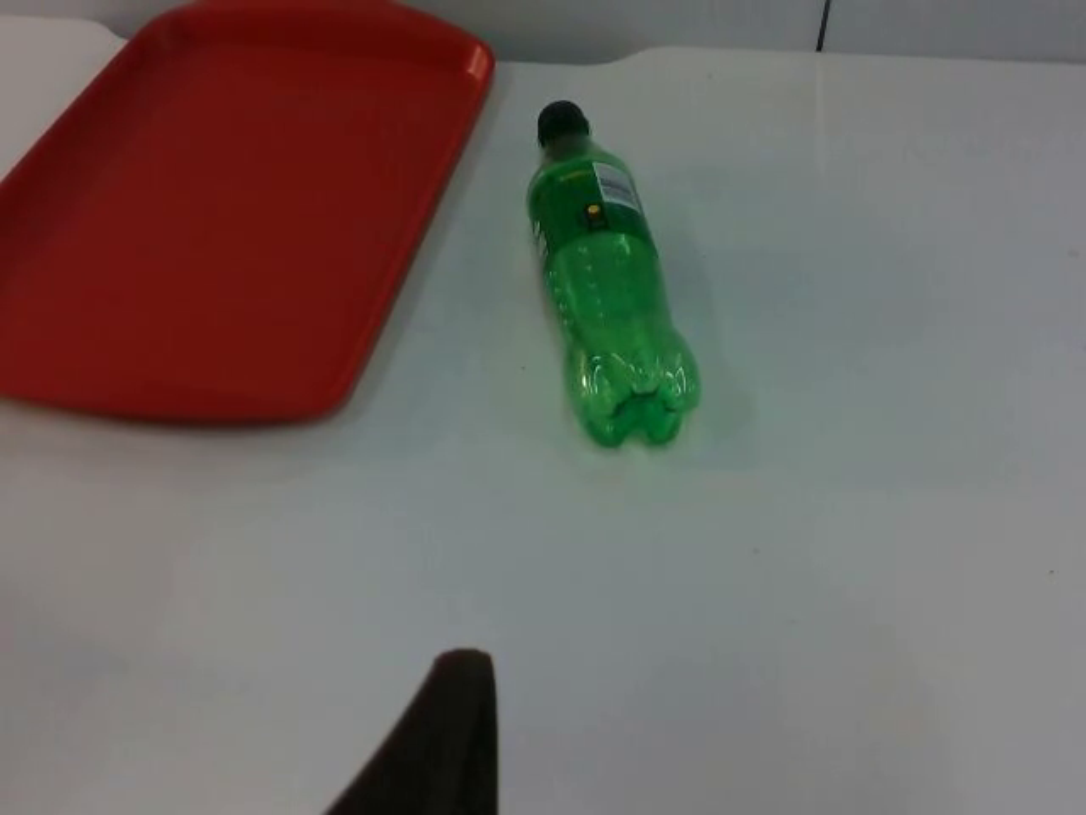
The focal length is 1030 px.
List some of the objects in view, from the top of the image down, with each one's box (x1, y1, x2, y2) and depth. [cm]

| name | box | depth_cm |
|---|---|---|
| red tray | [0, 0, 492, 421] | 60.8 |
| green plastic bottle | [528, 102, 699, 447] | 46.5 |

